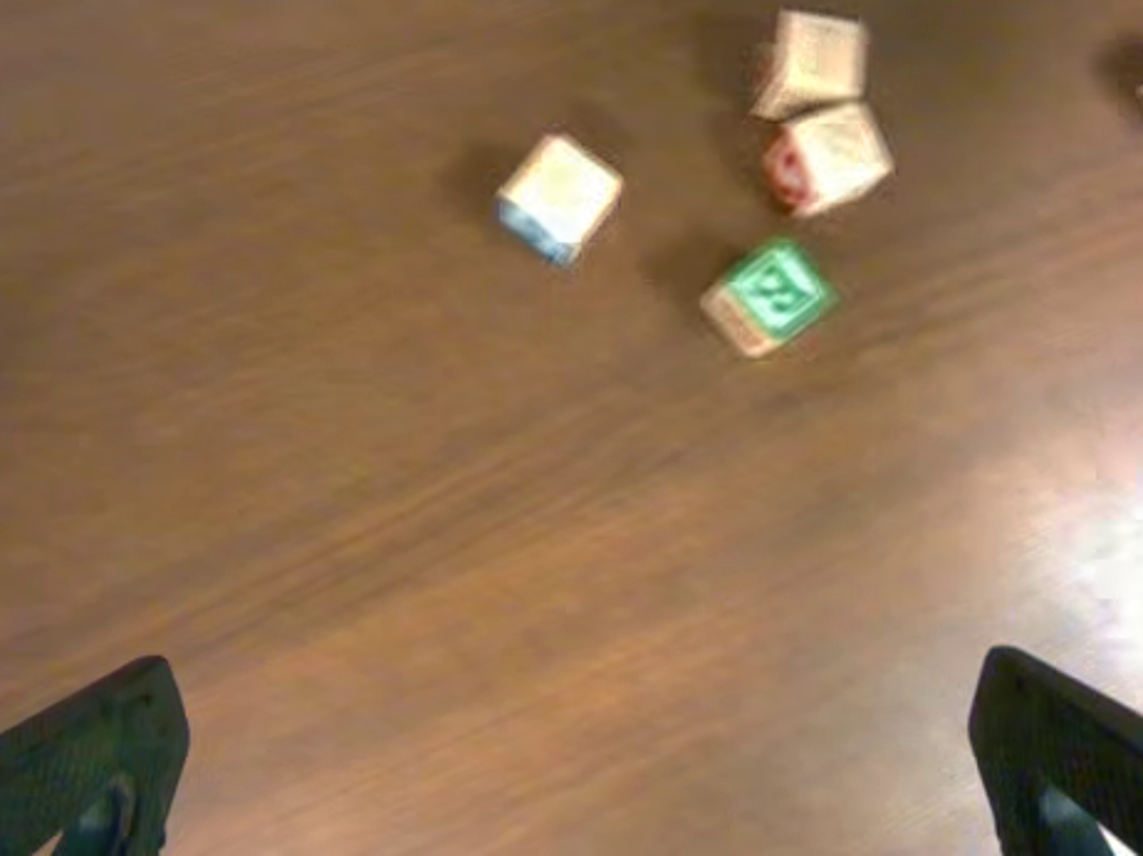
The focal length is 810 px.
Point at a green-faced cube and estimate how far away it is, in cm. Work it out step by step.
Pixel: (770, 298)
Edge pixels: (725, 332), (811, 266)
Size in pixels = sqrt((811 - 725)**2 + (332 - 266)**2) = 108 px
Actual size ~ 4.1 cm
Distance = focal length * actual size / size in pixels = 810 * 4.1 / 108 = 30.7 cm
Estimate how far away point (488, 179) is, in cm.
32.2
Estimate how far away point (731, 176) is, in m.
0.331
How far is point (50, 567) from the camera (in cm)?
29.0
